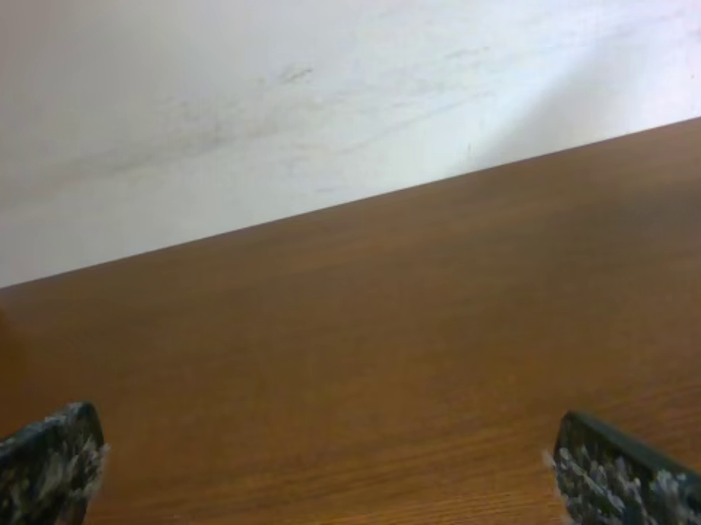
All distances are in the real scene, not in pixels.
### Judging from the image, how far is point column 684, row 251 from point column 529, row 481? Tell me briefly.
24.8 centimeters or so.

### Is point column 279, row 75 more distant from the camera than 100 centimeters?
No.

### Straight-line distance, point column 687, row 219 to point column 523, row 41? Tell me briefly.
Roughly 26.4 centimeters.

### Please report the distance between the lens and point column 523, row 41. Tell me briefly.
Looks like 53.9 centimeters.

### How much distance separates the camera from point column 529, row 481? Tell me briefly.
Roughly 25.1 centimeters.

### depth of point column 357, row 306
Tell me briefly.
That's 42.4 centimeters.

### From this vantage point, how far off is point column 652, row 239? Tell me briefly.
The depth is 40.4 centimeters.

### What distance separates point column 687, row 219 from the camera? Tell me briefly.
Its depth is about 41.5 centimeters.

